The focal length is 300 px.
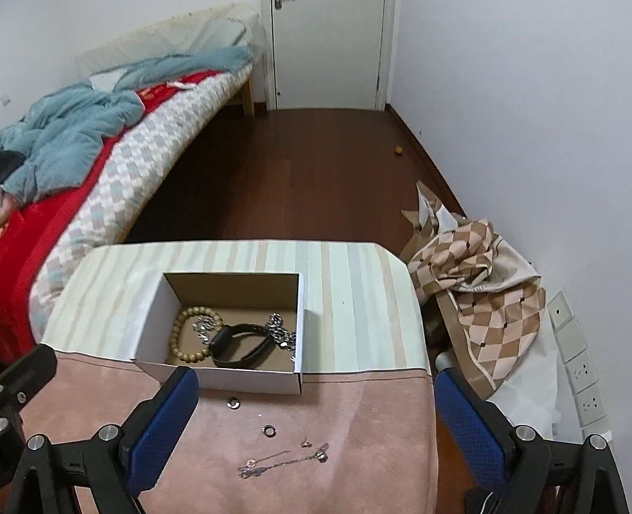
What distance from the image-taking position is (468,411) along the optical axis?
76 millimetres

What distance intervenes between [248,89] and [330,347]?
7.099 ft

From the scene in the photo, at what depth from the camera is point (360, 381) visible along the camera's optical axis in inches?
12.46

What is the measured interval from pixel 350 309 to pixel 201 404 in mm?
224

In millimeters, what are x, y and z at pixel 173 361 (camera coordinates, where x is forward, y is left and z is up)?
(327, 180, -128)

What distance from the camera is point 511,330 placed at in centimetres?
59.7

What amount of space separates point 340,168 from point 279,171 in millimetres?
313

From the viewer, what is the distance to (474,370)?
57.5 centimetres

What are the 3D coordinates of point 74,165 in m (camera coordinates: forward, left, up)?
(0.551, 0.618, 0.257)

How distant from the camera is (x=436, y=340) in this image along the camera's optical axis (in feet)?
2.544

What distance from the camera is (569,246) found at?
55.0 centimetres

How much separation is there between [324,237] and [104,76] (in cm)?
210.5

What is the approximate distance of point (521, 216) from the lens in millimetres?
762

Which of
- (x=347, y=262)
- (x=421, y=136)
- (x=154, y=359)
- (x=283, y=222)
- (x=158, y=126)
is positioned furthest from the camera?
(x=421, y=136)

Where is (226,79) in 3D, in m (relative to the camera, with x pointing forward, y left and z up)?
(1.309, 0.463, 0.942)

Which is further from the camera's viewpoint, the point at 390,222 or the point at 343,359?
the point at 390,222

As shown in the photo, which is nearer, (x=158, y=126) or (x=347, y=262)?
(x=347, y=262)

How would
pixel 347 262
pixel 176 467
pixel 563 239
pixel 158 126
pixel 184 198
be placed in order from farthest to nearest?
1. pixel 184 198
2. pixel 158 126
3. pixel 563 239
4. pixel 347 262
5. pixel 176 467

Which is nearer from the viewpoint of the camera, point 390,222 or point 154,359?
point 154,359

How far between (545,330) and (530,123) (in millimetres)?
598

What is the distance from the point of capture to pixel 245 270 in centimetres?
43.1

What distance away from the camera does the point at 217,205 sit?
4.229 ft

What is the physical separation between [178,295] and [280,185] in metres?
1.100
